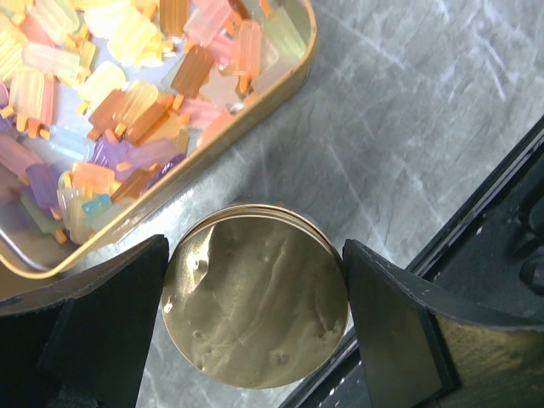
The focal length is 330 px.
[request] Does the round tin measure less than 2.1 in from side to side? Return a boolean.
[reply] False
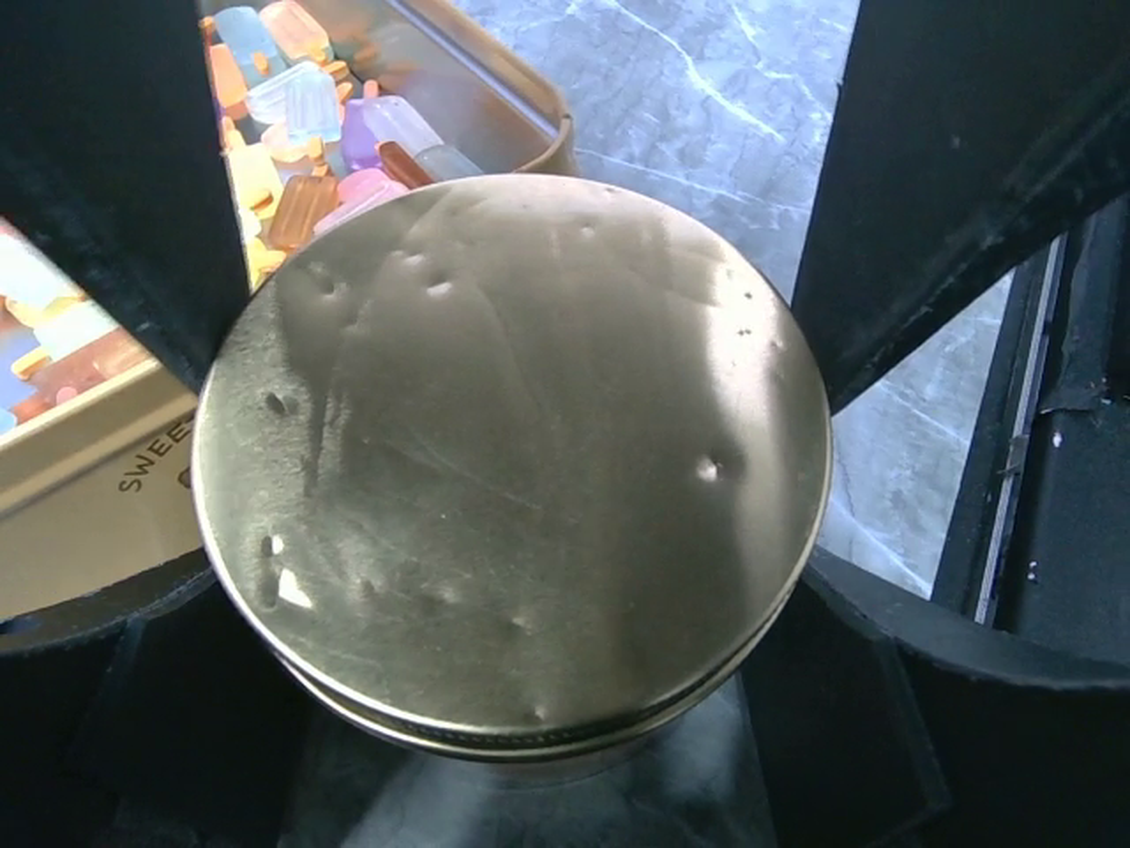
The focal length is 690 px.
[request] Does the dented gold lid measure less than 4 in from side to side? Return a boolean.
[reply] True
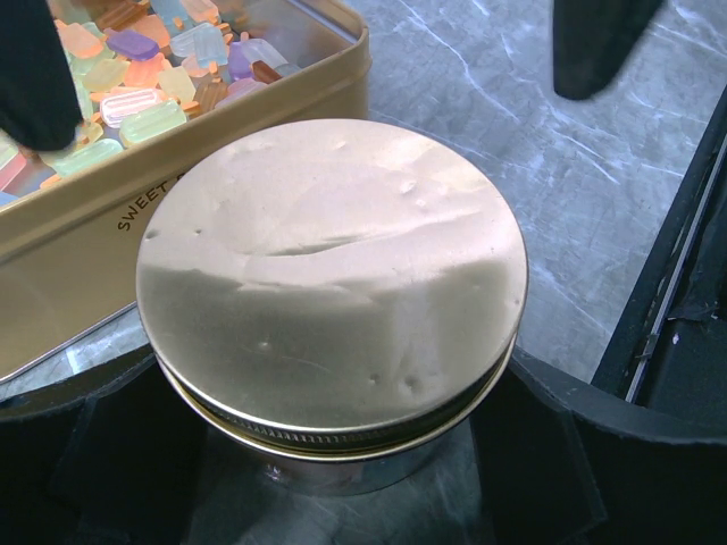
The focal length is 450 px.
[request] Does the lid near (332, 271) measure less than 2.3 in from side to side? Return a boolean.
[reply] False
